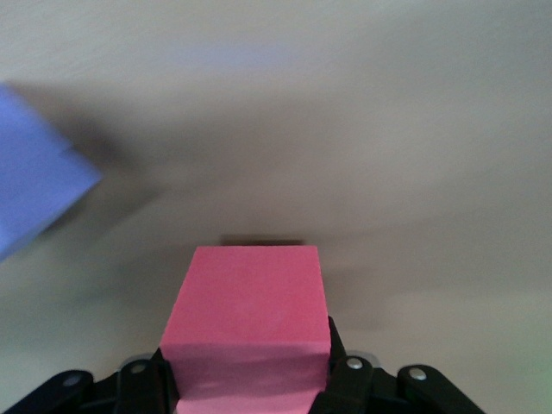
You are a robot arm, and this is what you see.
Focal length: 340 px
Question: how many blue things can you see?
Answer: just one

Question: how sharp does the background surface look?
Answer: it looks soft and blurry, with no crisp detail.

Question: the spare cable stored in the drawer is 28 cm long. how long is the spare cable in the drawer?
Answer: 28 cm

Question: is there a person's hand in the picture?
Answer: no, there isn't

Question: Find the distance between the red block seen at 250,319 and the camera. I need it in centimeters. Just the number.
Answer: 11.9

